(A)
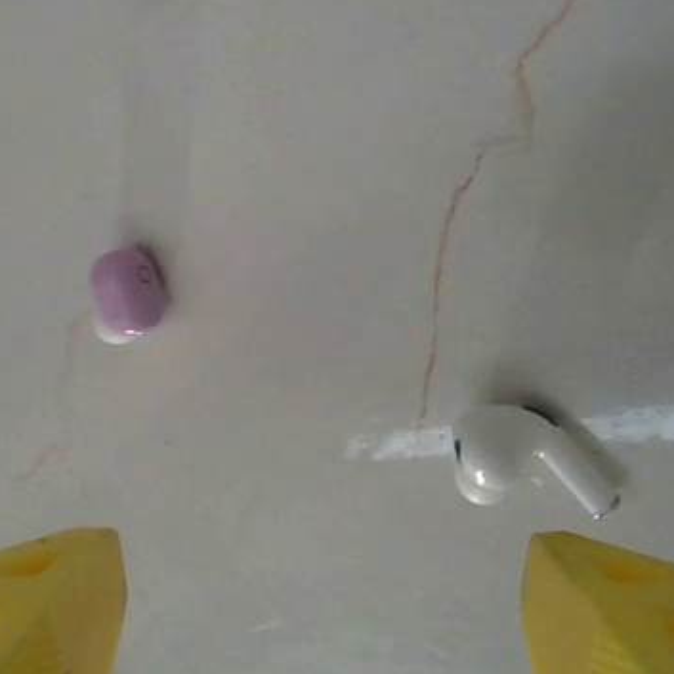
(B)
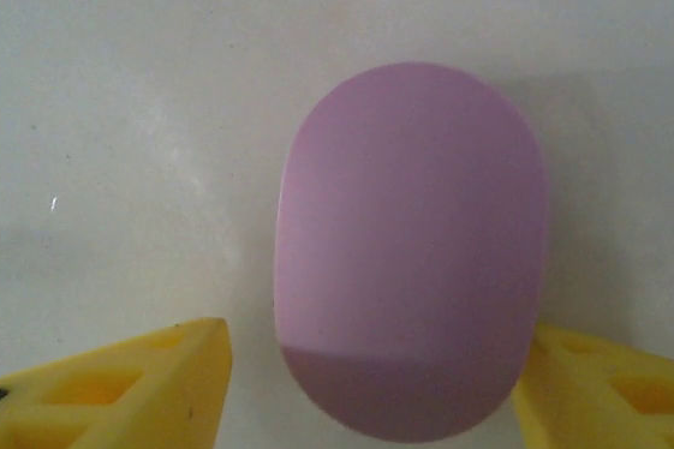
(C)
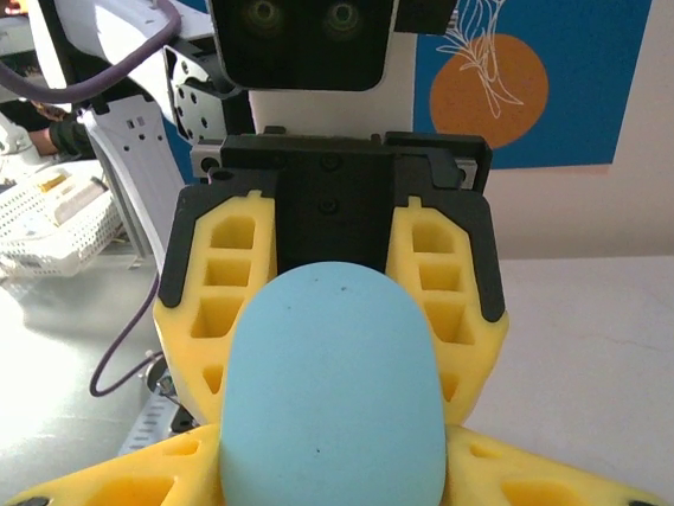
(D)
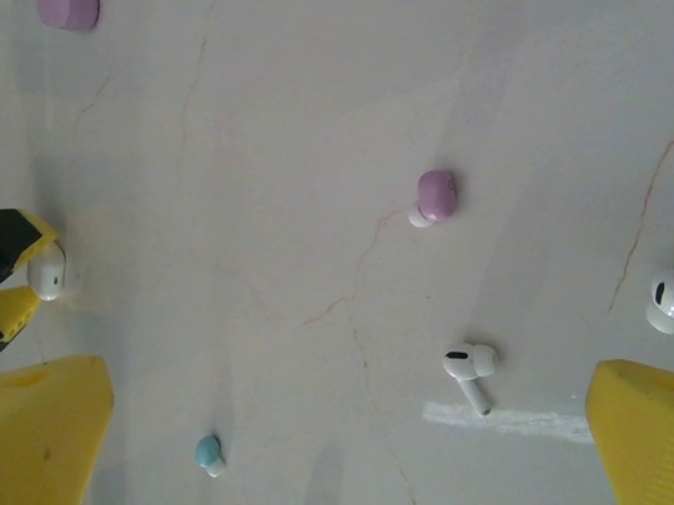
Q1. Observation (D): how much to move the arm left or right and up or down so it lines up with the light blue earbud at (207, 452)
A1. Correction is 9.7 cm left and 23.4 cm down.

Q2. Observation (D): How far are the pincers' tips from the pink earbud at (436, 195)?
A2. My estimate: 12.2 cm.

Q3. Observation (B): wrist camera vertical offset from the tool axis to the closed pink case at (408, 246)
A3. About 3.2 cm up.

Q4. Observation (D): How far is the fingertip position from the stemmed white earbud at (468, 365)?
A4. Something like 12.9 cm.

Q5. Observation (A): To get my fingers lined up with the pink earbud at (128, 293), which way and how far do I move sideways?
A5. 4.5 cm left, approximately.

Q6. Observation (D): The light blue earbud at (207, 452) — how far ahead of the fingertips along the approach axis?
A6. 15.6 cm ahead.

